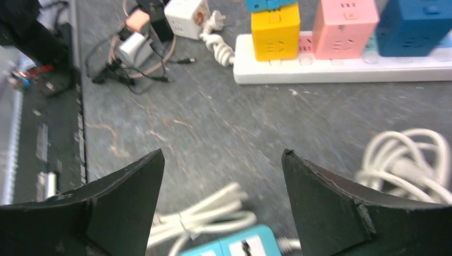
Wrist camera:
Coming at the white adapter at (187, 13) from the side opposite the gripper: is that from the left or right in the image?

Left.

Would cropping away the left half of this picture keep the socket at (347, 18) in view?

Yes.

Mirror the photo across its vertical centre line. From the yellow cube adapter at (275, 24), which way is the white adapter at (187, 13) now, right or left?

Right.

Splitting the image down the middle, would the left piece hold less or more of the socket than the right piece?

Less.

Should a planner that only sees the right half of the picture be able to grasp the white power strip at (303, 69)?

Yes.

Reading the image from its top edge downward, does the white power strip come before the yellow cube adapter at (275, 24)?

No.

